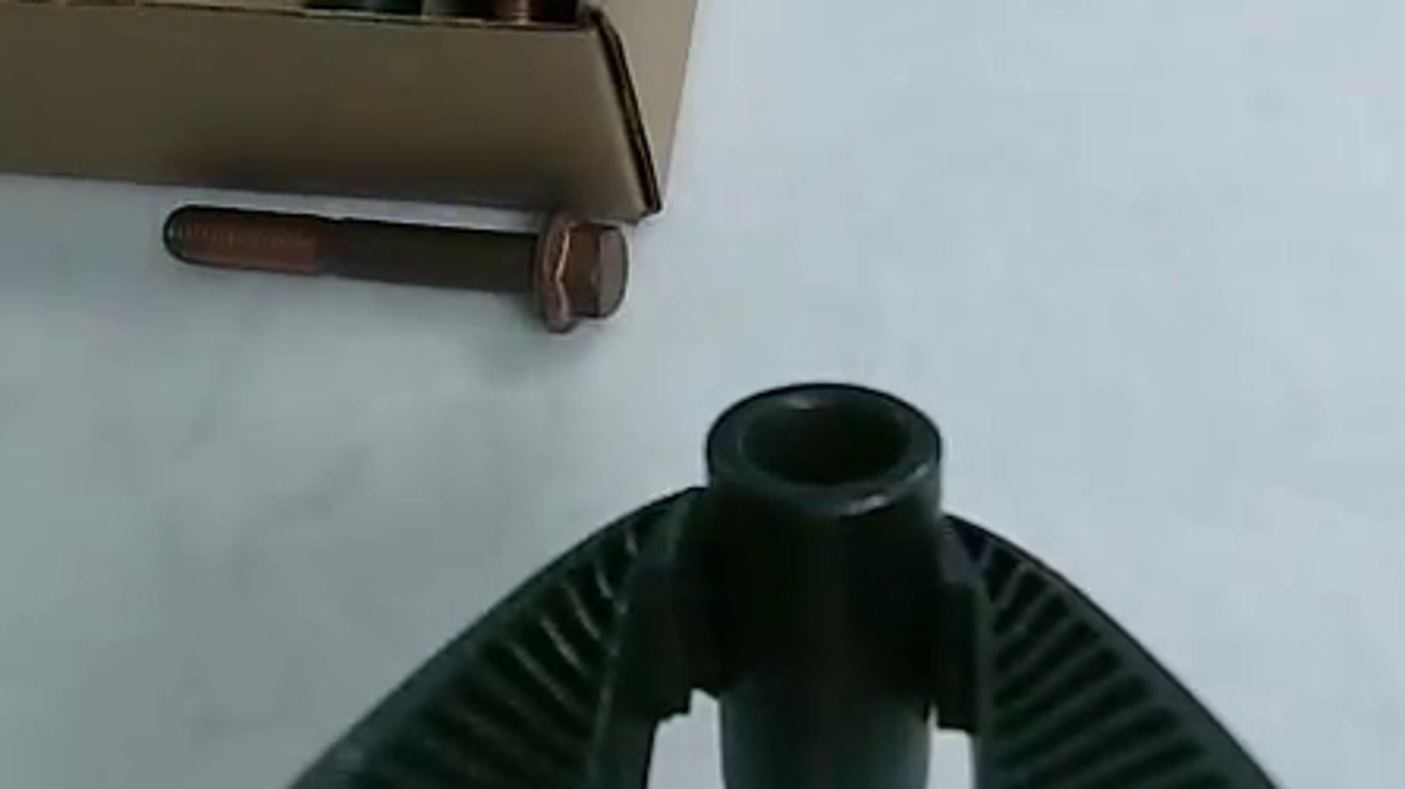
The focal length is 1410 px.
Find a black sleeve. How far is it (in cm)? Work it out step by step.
Pixel: (818, 554)
Endpoints: (710, 623), (977, 605)
Span in pixels = √((977 − 710)² + (623 − 605)²) = 268 px
True span ≈ 2.4 cm
Distance from the camera = focal length × true span ÷ span in pixels = 1410 × 2.4 ÷ 268 = 12.6 cm
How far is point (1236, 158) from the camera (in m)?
0.24
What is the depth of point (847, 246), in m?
0.23
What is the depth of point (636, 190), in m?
0.23
